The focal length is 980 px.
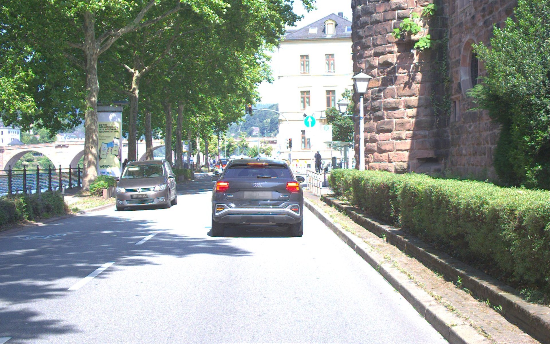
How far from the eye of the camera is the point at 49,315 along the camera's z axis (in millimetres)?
9422

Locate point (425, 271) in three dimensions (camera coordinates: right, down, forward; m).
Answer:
(1.81, 1.22, 11.68)

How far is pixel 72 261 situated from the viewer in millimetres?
14489

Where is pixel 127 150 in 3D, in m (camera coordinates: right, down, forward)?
(-6.73, -0.83, 45.25)

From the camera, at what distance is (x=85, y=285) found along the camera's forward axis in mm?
11580

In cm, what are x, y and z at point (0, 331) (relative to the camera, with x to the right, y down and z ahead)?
(-238, 141, 856)

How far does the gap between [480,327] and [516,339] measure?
0.45 metres

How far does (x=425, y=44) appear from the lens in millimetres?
37726

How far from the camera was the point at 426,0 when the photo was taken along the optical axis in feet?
126

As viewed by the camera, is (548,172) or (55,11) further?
(55,11)

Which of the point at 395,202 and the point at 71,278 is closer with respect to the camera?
the point at 71,278

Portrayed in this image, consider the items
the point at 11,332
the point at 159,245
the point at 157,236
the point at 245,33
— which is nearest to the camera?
the point at 11,332

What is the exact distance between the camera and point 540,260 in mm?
8233

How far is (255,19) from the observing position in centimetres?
4463

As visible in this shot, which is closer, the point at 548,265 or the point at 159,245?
the point at 548,265

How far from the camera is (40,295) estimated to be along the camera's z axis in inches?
431

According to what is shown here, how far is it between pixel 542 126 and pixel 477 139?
1420cm

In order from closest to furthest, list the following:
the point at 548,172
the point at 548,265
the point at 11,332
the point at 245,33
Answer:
the point at 548,265 → the point at 11,332 → the point at 548,172 → the point at 245,33

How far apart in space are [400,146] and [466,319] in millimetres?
31083

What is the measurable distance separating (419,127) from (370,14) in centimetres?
534

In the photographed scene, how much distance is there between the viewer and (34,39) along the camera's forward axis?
3936cm

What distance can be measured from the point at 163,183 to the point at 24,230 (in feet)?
31.9

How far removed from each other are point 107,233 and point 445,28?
21282 millimetres
